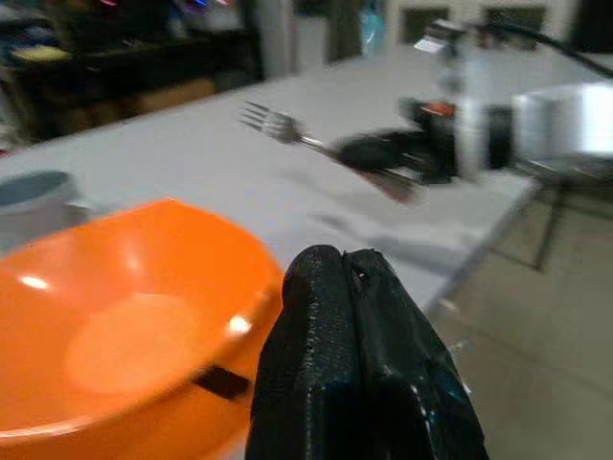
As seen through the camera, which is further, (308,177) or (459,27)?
(308,177)

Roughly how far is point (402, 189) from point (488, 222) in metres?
0.14

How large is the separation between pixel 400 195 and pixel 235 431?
0.21 m

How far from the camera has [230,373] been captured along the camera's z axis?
22.7cm

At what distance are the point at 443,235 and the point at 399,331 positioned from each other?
1.105 ft

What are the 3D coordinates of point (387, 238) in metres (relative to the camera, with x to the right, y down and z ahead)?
(0.079, 0.003, 0.380)

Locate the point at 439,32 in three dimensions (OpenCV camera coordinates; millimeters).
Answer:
(90, -138, 261)

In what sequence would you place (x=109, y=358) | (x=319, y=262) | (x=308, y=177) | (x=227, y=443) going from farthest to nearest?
1. (x=308, y=177)
2. (x=109, y=358)
3. (x=227, y=443)
4. (x=319, y=262)

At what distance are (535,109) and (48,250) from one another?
35.0 cm

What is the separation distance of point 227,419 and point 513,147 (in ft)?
0.81

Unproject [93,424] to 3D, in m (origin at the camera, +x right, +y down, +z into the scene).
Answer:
(-0.084, 0.075, 0.153)

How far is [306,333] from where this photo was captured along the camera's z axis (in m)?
0.06

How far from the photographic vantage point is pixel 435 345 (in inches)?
2.54

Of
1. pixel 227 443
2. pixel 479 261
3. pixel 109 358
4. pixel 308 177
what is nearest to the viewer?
pixel 227 443

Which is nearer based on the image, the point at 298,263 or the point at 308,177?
the point at 298,263

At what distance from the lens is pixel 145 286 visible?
300mm

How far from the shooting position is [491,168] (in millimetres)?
274

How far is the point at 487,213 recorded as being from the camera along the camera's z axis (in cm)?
40.9

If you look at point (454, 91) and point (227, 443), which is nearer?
point (227, 443)

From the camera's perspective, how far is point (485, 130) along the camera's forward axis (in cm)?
26.1

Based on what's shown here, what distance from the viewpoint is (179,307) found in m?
0.28

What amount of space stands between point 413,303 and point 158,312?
251mm

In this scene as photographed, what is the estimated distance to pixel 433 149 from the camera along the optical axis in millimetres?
280
